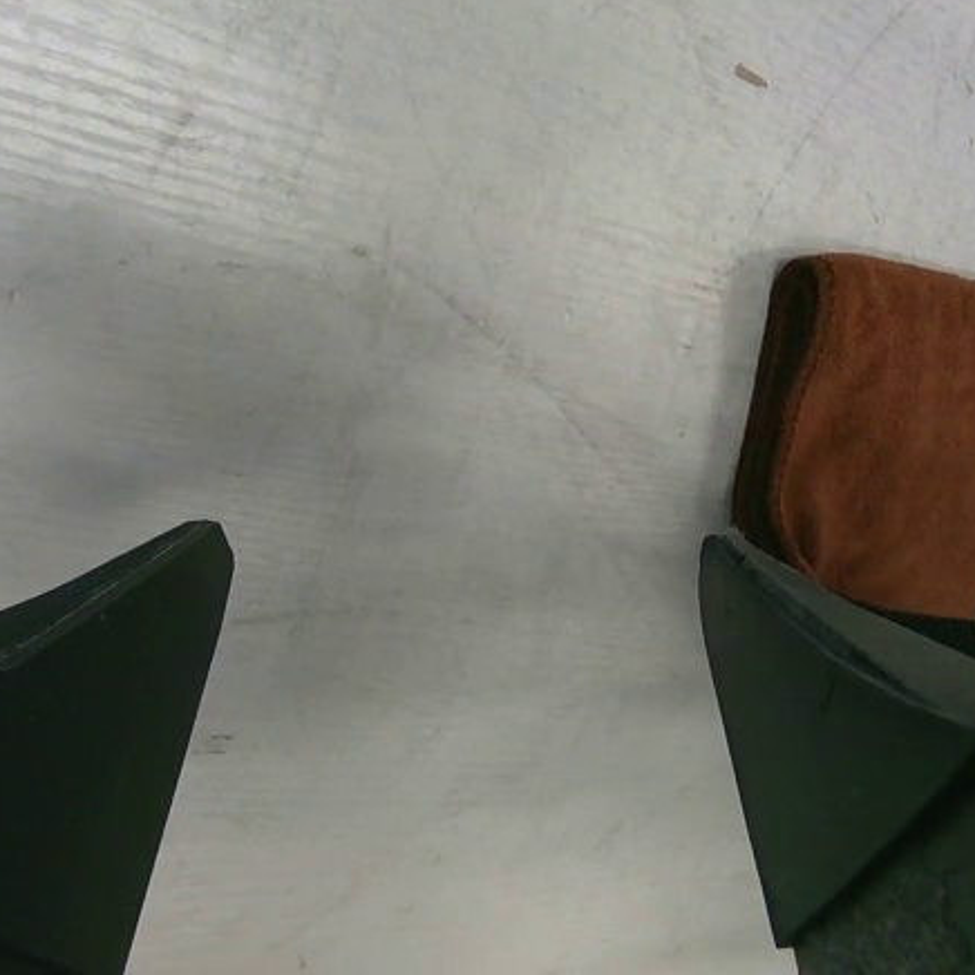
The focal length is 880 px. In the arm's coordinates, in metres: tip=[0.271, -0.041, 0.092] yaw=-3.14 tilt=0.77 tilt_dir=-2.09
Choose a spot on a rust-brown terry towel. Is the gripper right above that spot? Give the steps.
Rust-brown terry towel: at (938, 417)
Going straight down, the gripper lands at: (332, 447)
Error right in the picture ≈ 0.204 m
Error up in the picture ≈ -0.005 m (as if seen from straight overhead; perspective puts the point's pixel above the landing spot)
Picture right, in the arm's axes = (cos(yaw), sin(yaw)) = (cos(-3.14), sin(-3.14)) = (-1.000, -0.002)
Picture up, in the arm's axes = (-sin(yaw), cos(yaw)) = (0.002, -1.000)
Move = error right × picture right + error up × picture up = 0.204 × (-1.000, -0.002) + (-0.005) × (0.002, -1.000) = (-0.204, 0.005) m
Target = tip + move = (0.271, -0.041) + (-0.204, 0.005) = (0.067, -0.036) m
Length of the move = √((-0.204)² + 0.005²) = 0.204 m
Lined up (within 0.02 m)? 0.204 ≥ 0.02, so no
